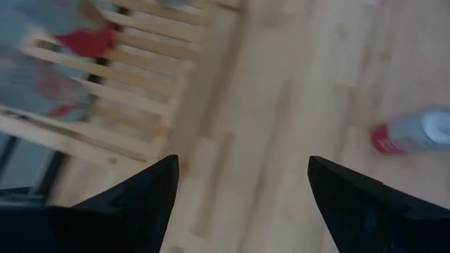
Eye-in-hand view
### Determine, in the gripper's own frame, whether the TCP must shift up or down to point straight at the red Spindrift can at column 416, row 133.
down

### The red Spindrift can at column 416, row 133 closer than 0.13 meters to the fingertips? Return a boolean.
false

